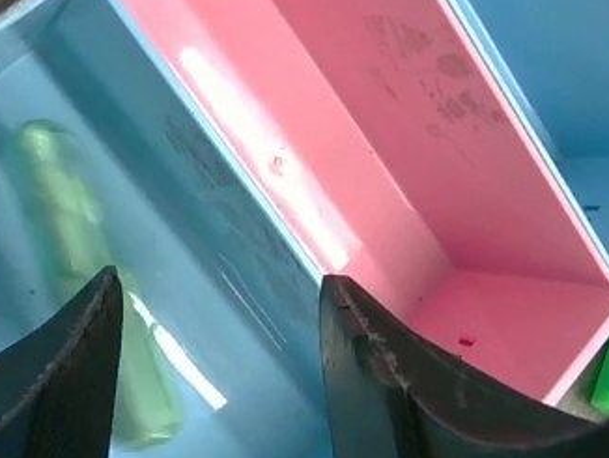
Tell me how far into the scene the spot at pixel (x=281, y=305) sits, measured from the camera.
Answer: 21.0cm.
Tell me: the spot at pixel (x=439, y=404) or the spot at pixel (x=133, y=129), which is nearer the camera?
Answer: The spot at pixel (x=439, y=404).
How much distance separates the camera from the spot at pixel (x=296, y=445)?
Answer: 25.0cm.
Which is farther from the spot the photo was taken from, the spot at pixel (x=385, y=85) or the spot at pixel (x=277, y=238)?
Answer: The spot at pixel (x=385, y=85).
